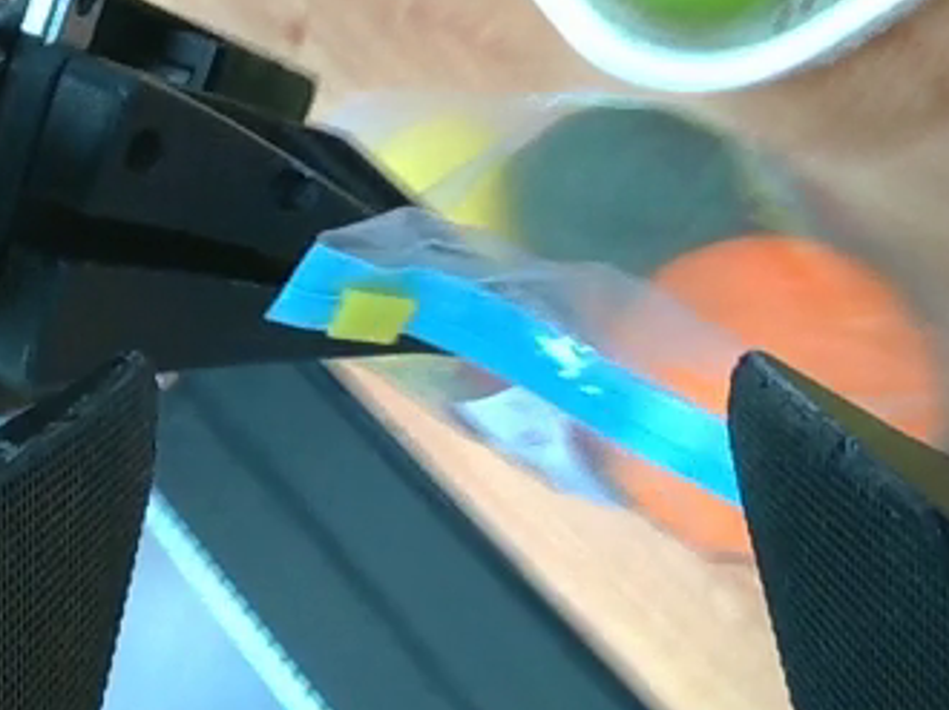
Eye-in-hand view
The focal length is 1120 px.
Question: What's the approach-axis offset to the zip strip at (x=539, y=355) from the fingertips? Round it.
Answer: 0.03 metres

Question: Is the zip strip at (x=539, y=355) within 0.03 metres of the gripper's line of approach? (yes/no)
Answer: no

